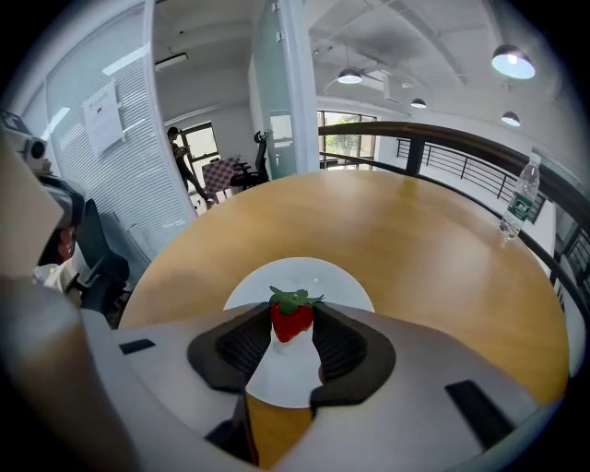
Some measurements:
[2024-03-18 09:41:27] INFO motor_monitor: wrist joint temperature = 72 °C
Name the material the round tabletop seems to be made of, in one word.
Wood

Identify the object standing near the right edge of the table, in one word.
Bottle

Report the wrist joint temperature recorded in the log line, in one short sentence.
The wrist joint temperature is 72 °C.

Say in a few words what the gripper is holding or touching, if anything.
A red strawberry

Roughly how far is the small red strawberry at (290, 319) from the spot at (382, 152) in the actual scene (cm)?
approx. 665.3 centimetres

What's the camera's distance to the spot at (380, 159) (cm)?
approx. 477.7 centimetres

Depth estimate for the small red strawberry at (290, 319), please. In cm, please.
approx. 9.8 centimetres

